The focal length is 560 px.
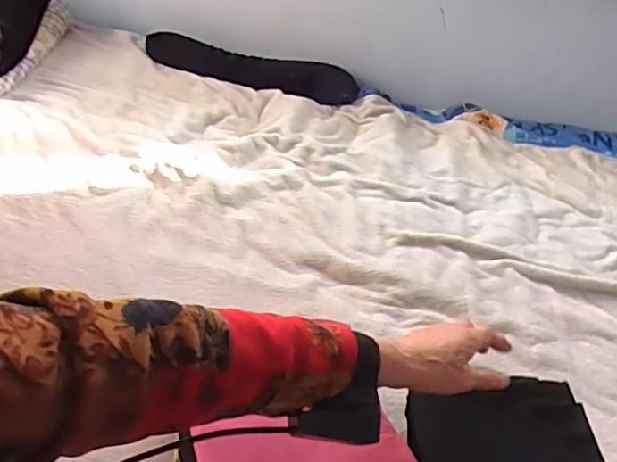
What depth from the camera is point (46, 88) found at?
3.873 ft

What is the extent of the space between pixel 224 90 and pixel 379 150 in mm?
379

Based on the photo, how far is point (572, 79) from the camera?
141.5 centimetres

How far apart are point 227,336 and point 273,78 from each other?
1.033 meters

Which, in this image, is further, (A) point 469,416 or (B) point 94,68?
(B) point 94,68

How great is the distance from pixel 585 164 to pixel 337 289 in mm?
694

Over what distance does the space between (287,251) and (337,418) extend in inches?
18.40

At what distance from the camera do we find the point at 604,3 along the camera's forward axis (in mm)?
1209

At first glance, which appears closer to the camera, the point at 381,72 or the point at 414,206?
the point at 414,206

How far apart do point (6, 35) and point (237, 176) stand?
1.952ft

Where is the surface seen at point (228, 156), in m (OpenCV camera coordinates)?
(-0.152, -0.142, 1.075)

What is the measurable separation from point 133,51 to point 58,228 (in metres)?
0.669

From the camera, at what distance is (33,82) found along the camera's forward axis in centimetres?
118.6

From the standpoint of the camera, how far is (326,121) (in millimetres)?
1214

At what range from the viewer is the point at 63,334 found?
0.302 metres

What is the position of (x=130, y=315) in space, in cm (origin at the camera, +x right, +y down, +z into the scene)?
(-10.4, 5.0, 33.6)

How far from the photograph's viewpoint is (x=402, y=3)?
133.5 centimetres

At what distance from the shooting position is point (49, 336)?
29.5 cm

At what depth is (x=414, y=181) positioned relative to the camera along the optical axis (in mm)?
1078

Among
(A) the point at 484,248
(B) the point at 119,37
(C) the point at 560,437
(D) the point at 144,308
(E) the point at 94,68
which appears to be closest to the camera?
(D) the point at 144,308

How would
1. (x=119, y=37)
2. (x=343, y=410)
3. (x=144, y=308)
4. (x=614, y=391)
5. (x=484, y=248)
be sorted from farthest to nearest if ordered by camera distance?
(x=119, y=37), (x=484, y=248), (x=614, y=391), (x=343, y=410), (x=144, y=308)

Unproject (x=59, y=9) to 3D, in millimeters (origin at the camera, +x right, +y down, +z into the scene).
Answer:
(-564, -503, 1301)

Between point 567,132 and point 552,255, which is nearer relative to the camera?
point 552,255
